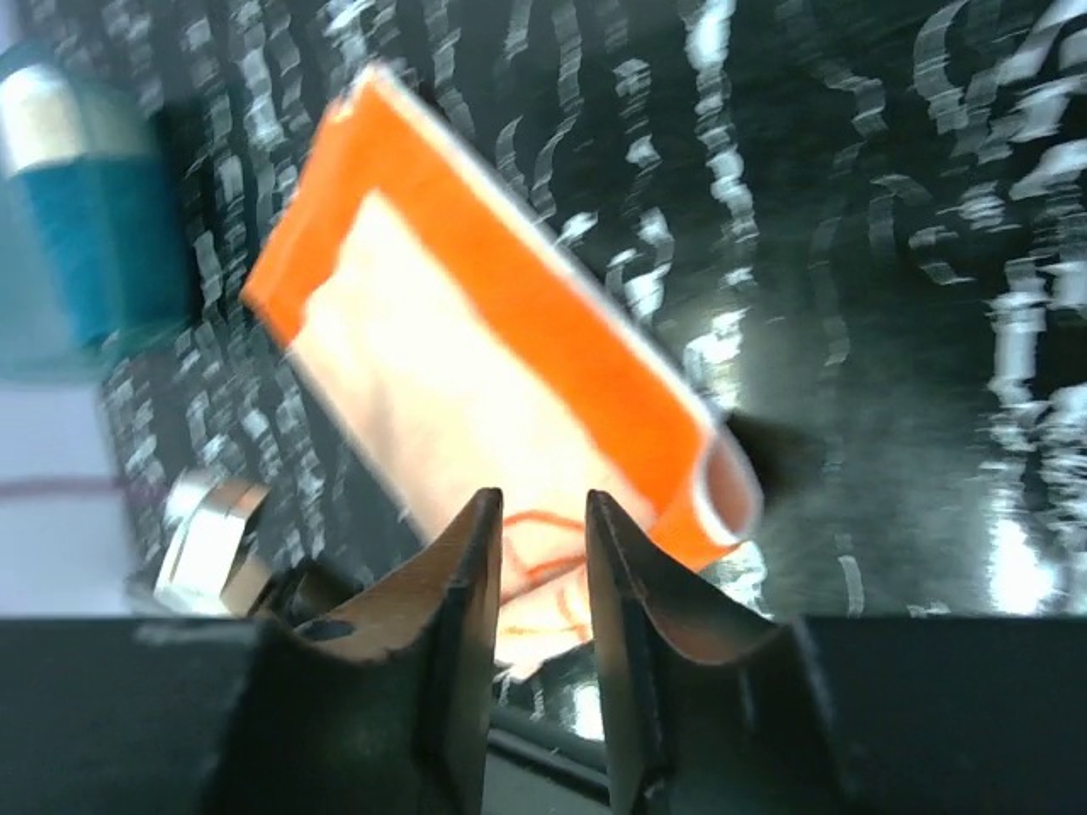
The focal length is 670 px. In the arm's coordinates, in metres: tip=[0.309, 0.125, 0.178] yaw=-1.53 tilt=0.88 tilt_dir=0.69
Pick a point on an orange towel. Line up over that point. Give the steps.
Orange towel: at (469, 357)
Spot straight below the gripper: (783, 392)
Offset right in the picture ≈ -0.160 m
Offset up in the picture ≈ 0.007 m
Picture right, in the arm's axes = (cos(yaw), sin(yaw)) = (cos(-1.53), sin(-1.53)) = (0.041, -0.999)
Picture up, in the arm's axes = (-sin(yaw), cos(yaw)) = (0.999, 0.041)
Move = offset right × picture right + offset up × picture up = -0.160 × (0.041, -0.999) + 0.007 × (0.999, 0.041) = (0.000, 0.160) m
Goal = tip + move = (0.309, 0.125) + (0.000, 0.160) = (0.309, 0.285) m
Distance to move = √(0.000² + 0.160²) = 0.160 m
Lined up already (within 0.02 m)? 0.160 ≥ 0.02, so no
